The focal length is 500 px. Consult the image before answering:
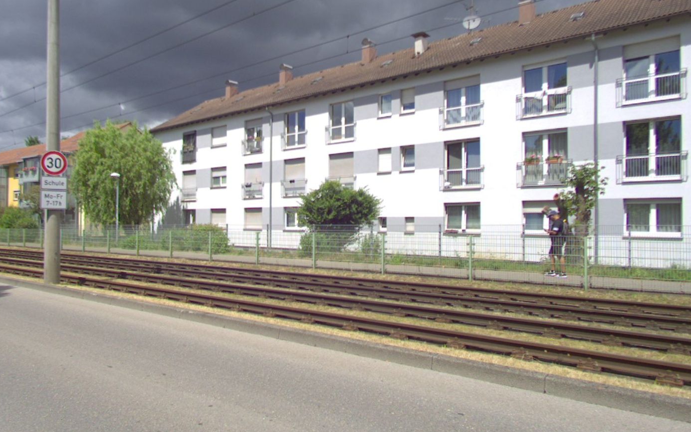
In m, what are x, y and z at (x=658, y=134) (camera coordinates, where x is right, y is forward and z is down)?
(11.06, 19.12, -2.83)

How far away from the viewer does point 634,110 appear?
19080mm

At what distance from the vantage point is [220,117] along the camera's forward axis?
3225cm

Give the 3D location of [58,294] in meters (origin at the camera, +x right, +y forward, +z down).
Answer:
(-5.70, 9.30, 1.52)

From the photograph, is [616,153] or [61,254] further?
[61,254]

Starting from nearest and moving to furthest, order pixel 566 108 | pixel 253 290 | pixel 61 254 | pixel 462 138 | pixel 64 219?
pixel 253 290
pixel 566 108
pixel 462 138
pixel 61 254
pixel 64 219

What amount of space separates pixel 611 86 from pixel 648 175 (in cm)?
344

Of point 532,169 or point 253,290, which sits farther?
point 532,169

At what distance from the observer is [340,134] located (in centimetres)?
2934

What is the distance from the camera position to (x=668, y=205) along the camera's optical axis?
19.0 meters

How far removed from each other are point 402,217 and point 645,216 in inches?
378

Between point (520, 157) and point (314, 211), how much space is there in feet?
28.7

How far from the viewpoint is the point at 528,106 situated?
851 inches

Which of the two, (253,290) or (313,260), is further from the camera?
(313,260)

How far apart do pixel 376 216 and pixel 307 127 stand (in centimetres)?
888

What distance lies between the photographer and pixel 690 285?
463 inches

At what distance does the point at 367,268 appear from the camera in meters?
16.0

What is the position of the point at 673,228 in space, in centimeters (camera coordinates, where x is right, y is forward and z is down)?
(1137, 1885, 42)

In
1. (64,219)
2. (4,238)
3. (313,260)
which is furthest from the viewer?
(64,219)

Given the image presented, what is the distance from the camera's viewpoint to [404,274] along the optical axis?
14.0 m

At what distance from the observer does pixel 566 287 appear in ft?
37.9

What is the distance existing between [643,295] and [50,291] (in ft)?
39.4

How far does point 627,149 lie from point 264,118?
19.1m
